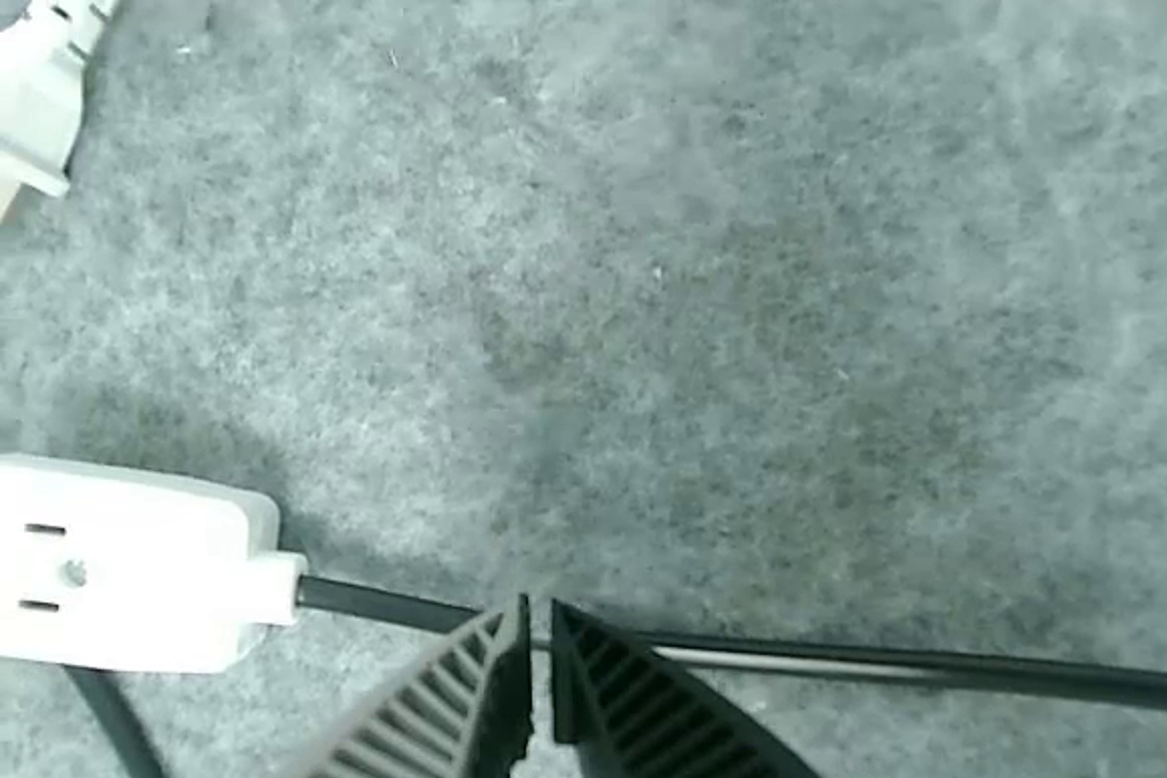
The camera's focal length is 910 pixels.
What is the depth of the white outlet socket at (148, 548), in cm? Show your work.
True span: about 3.1 cm
Endpoints: (134, 669), (157, 475)
Apparent span = sqrt((157 - 134)^2 + (669 - 475)^2) = 195 px
Depth = focal length * true span / apparent span = 910 * 3.1 / 195 = 14.5 cm
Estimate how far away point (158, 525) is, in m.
0.139
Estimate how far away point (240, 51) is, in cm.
15.4
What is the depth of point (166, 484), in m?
0.144
